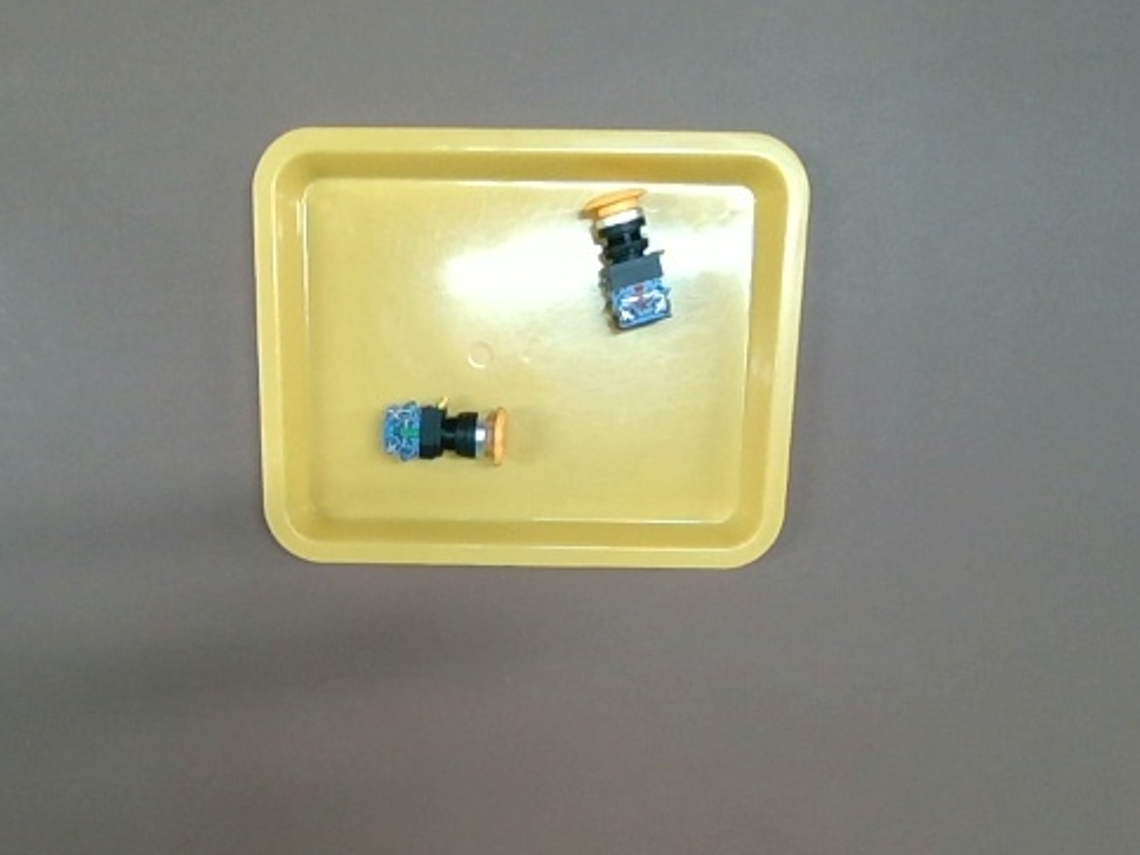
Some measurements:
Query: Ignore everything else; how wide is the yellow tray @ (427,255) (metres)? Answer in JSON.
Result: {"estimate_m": 0.330}
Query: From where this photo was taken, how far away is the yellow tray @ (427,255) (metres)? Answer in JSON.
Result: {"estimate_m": 0.574}
